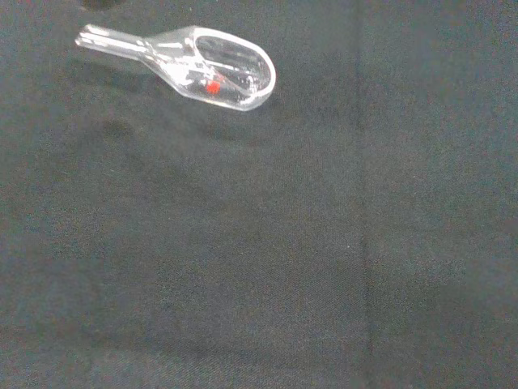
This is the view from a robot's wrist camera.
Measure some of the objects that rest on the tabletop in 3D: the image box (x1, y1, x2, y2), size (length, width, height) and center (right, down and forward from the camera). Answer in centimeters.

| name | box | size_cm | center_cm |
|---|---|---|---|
| clear glass scoop | [75, 24, 276, 111] | [10.8, 3.2, 2.0] | [-4.5, -7.2, 26.6] |

